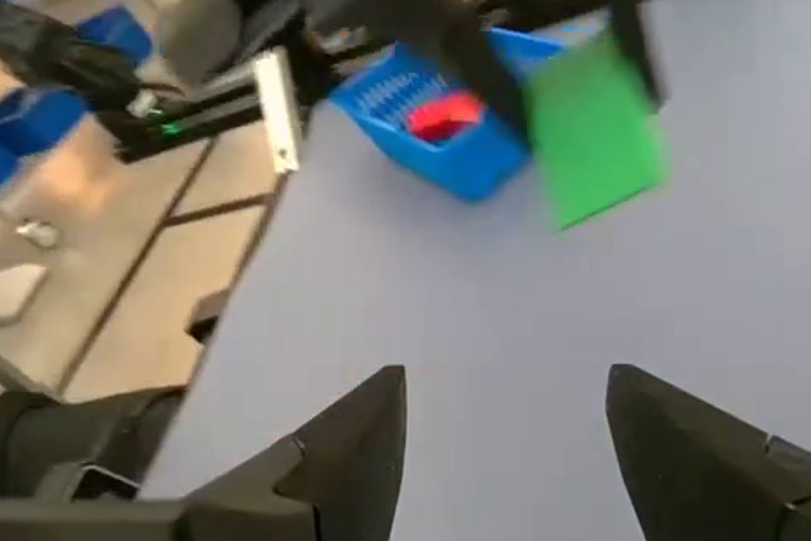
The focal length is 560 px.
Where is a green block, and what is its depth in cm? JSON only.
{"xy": [591, 111], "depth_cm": 15.1}
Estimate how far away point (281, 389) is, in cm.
33.1
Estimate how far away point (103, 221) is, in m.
2.430
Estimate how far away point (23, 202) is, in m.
2.772
